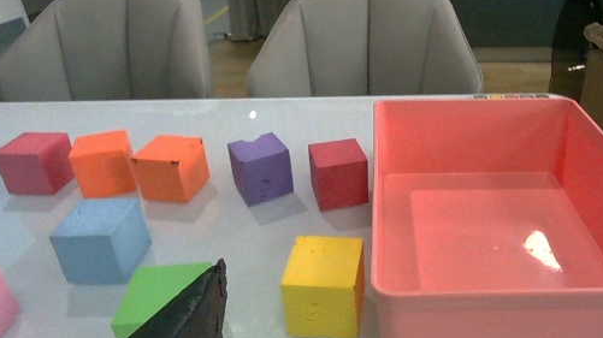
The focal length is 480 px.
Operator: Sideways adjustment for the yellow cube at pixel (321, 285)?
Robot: Approximately 4.4 centimeters left.
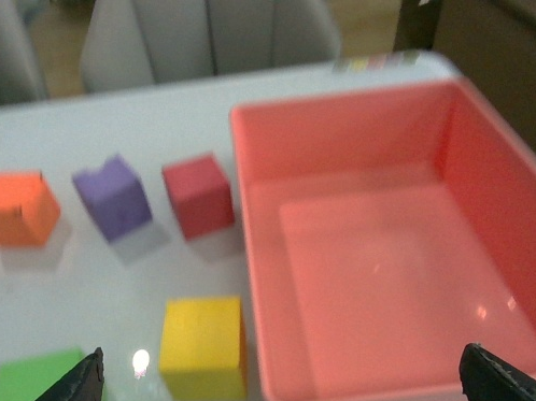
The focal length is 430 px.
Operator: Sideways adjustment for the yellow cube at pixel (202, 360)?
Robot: Approximately 2.8 centimeters left.
